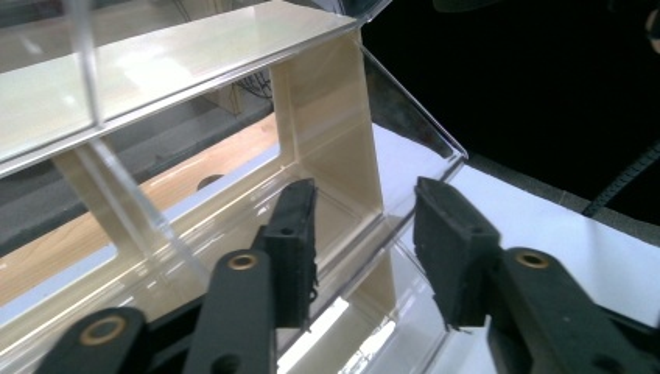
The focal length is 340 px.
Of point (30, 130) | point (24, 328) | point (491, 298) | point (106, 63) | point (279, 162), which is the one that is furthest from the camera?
point (279, 162)

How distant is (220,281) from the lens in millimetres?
63

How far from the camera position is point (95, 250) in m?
0.39

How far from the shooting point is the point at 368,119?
20.4cm

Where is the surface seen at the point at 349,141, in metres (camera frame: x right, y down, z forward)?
(0.013, -0.031, 0.224)

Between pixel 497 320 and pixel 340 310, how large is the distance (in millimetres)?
271

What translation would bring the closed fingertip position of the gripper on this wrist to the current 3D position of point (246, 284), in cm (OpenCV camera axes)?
(-2.5, 1.0, -5.1)

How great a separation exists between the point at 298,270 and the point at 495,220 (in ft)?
1.27

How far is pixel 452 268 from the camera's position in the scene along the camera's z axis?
7.8 cm

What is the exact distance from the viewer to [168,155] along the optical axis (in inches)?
56.40

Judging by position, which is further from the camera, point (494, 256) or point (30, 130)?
point (30, 130)

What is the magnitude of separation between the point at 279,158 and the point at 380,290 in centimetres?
15.2

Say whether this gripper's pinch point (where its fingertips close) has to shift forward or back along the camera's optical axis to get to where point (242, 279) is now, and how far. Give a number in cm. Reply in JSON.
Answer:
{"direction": "back", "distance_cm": 5.0}

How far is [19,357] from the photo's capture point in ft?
0.56

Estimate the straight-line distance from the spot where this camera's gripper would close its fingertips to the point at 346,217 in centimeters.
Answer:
12.8

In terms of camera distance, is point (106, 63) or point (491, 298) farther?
point (106, 63)

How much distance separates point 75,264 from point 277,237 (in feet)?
1.36

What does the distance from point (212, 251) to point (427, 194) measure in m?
0.17

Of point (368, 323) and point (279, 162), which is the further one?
point (368, 323)

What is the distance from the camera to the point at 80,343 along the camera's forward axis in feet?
0.17

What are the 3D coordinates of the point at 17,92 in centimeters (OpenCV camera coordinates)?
(-11.1, -3.4, 12.0)

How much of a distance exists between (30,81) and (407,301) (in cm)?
31.6

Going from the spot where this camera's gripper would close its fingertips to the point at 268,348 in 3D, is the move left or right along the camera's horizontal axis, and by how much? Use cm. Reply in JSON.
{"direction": "left", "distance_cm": 1.9}

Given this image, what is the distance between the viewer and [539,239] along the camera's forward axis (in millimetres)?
383

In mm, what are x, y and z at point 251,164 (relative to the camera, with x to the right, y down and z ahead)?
(-114, -33, 490)

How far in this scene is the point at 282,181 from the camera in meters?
0.26

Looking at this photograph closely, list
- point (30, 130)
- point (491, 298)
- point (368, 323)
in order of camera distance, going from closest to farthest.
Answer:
point (491, 298) < point (30, 130) < point (368, 323)
